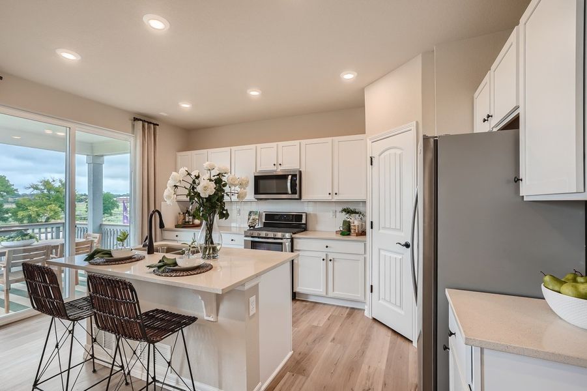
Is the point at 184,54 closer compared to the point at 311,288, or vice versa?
the point at 184,54

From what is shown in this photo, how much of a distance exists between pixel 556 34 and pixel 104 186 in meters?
4.79

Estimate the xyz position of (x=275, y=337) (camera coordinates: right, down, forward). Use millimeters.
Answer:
(-139, 1083, 2119)

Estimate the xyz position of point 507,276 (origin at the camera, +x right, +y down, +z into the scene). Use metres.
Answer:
(1.07, 0.40, 1.39)

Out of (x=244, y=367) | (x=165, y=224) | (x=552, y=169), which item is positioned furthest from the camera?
(x=165, y=224)

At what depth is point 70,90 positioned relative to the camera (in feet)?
11.2

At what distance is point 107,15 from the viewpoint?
202cm

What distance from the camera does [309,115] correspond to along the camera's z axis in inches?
175

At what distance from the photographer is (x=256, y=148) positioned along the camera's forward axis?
4.43 m

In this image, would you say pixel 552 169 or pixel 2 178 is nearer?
pixel 552 169

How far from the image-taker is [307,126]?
4.45m

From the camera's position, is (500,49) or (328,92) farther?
(328,92)

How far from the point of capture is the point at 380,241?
305cm

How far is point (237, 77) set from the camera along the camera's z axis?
10.1 feet

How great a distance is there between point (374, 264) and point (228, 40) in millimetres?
2679

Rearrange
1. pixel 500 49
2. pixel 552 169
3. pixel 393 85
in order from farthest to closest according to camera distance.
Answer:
pixel 393 85 → pixel 500 49 → pixel 552 169

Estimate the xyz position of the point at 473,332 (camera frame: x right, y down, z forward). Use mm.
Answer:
(662, 505, 1026)

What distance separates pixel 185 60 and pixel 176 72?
12.4 inches

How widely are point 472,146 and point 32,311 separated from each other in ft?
15.4

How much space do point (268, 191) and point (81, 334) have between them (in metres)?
2.69

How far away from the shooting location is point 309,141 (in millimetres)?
4008

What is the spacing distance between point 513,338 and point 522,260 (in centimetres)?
55

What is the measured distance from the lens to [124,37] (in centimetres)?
229
